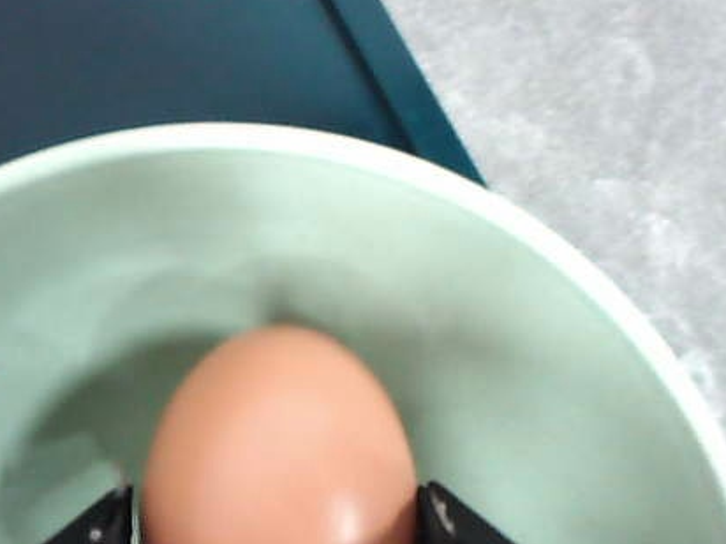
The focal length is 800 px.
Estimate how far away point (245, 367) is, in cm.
11.8
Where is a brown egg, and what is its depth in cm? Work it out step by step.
Pixel: (279, 520)
Endpoints: (141, 523), (414, 523)
Span in the image = 414 - 141 = 273 px
Physical span ~ 3.9 cm
Depth = focal length * physical span / span in the image = 800 * 3.9 / 273 = 11.4 cm
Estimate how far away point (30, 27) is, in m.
0.160
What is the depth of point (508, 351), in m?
0.121
